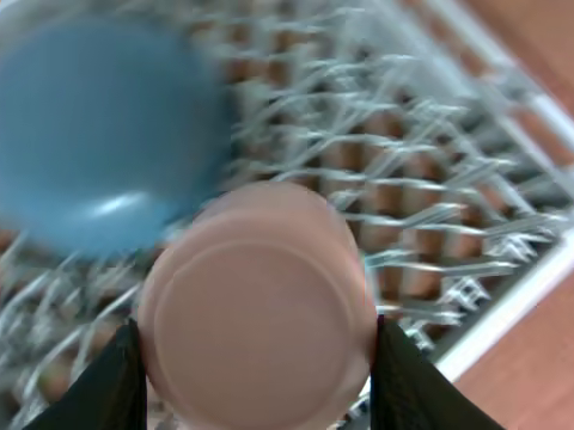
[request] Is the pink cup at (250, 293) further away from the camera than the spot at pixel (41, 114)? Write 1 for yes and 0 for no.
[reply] 0
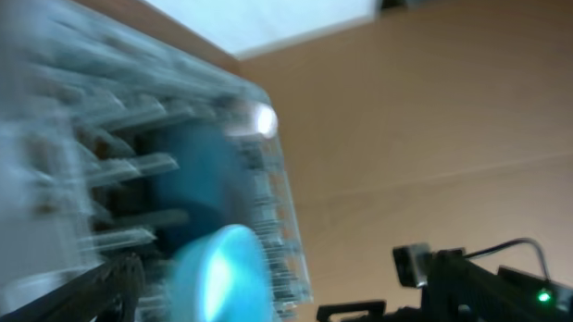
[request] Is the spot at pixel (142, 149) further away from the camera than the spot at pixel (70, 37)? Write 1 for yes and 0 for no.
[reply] 1
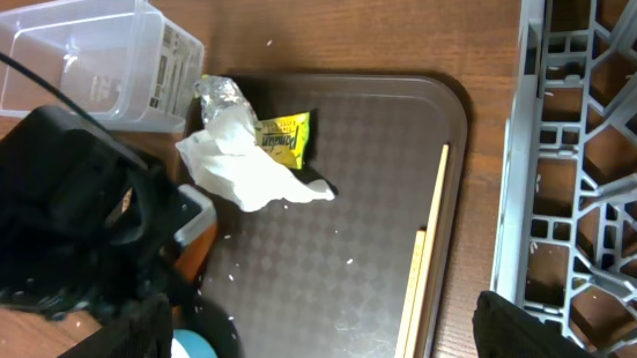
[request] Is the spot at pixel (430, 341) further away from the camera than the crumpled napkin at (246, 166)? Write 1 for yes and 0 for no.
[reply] 0
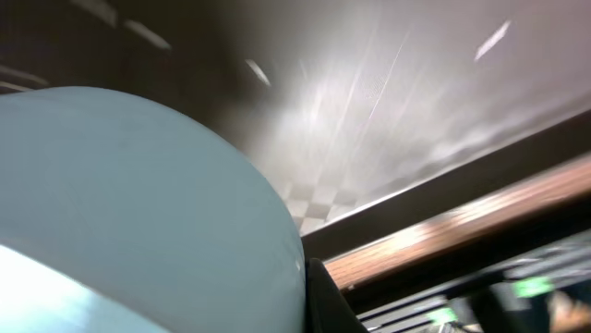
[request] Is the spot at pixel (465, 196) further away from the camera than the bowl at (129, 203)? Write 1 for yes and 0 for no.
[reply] 1
